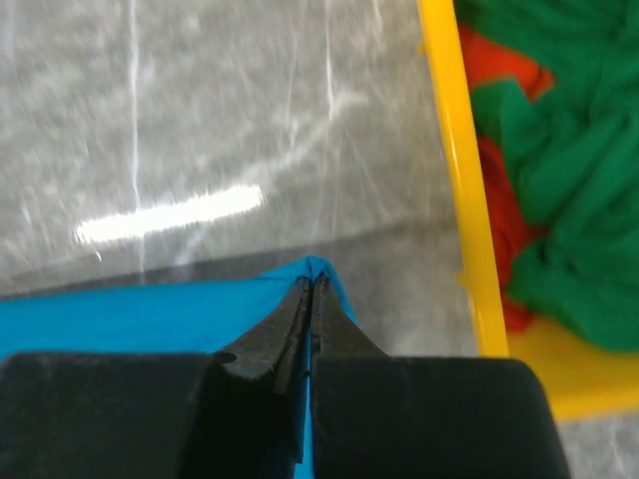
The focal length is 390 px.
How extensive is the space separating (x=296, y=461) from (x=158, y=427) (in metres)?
0.056

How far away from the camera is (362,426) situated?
3.0 centimetres

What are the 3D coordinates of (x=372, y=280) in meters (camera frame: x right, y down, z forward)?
(0.028, 0.026, 0.238)

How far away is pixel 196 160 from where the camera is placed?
23.5cm

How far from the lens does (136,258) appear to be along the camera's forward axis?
0.246 metres

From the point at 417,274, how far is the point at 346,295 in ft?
0.146

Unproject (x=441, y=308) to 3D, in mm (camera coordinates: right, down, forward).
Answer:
(69, 43, 238)

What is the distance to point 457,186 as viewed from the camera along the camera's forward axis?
0.167 metres

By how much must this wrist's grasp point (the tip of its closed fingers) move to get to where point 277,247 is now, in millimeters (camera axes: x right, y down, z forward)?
(-25, -12, 90)

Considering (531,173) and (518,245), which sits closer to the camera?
(531,173)

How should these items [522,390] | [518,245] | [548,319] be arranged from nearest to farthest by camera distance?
[522,390], [518,245], [548,319]

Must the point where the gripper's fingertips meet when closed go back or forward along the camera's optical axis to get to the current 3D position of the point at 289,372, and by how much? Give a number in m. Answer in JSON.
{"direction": "back", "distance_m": 0.109}

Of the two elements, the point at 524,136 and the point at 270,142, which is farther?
the point at 270,142

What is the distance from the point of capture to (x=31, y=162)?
0.794 ft

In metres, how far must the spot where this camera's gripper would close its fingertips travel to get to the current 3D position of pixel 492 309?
0.083

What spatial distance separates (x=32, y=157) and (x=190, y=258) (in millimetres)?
117

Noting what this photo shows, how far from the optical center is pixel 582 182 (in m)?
0.170

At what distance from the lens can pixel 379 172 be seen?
9.02 inches

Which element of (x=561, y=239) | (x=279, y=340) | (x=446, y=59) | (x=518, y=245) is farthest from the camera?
(x=518, y=245)

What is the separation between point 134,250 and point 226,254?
0.059 meters

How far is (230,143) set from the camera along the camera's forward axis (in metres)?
0.232

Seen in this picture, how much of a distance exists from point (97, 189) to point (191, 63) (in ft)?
0.317

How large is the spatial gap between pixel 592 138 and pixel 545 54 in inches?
1.86

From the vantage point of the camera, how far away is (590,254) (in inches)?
7.10

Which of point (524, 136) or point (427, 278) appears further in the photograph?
point (427, 278)

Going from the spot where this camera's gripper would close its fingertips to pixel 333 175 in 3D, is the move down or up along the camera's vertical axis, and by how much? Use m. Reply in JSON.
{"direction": "up", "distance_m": 0.055}

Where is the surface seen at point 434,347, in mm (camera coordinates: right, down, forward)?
(66, 68, 241)
